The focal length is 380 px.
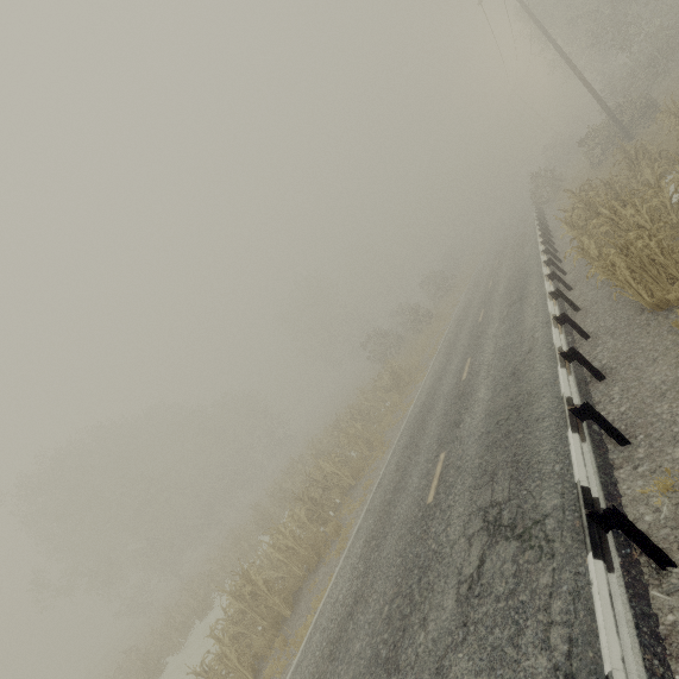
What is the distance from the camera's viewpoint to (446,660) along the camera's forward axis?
4.79 meters

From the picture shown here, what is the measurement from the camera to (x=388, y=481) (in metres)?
11.8

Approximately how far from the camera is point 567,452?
240 inches

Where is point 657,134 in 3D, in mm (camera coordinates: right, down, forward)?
(15400, -9869, 18297)

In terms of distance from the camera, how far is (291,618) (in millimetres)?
10428

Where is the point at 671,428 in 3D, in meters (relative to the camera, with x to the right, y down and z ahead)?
(4.53, 1.22, 5.04)

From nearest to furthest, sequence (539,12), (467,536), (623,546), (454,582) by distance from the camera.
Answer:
(623,546) < (454,582) < (467,536) < (539,12)

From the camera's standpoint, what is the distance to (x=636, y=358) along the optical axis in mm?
6800

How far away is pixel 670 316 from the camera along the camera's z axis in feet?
22.8

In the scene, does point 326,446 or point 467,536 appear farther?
point 326,446

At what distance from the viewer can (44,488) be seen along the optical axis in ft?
103

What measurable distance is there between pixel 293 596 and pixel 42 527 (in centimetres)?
3256

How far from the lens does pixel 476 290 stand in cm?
2639

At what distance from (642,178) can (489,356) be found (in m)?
7.44

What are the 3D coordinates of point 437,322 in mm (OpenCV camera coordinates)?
(7696, -1251, 29701)

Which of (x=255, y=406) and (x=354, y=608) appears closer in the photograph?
(x=354, y=608)

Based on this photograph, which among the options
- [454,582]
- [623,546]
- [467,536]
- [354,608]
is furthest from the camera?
[354,608]

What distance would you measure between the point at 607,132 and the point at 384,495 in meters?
25.2

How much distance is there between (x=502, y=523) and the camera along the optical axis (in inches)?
235

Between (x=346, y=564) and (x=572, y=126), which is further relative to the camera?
(x=572, y=126)
